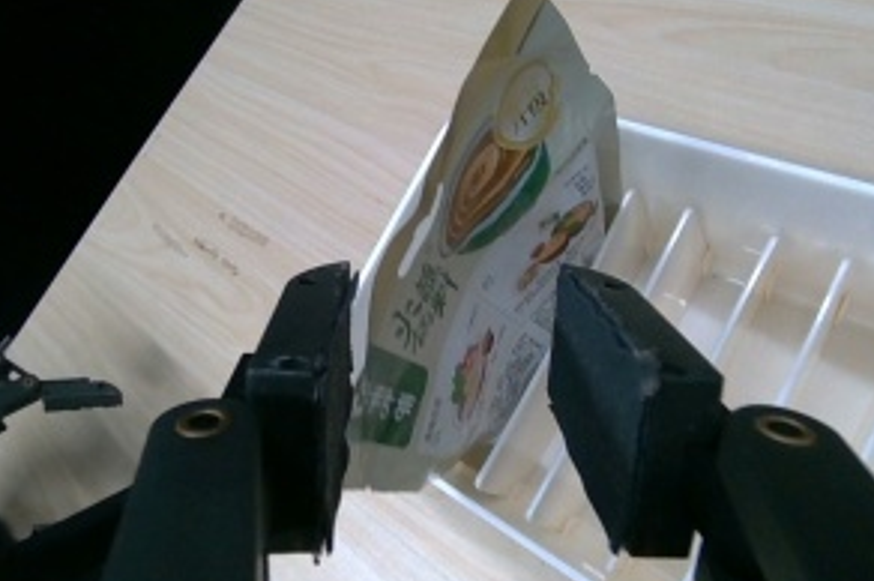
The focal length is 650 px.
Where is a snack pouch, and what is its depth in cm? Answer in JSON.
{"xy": [456, 291], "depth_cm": 18.2}
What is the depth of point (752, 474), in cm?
6.1
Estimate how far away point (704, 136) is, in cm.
29.5
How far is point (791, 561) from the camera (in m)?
0.052
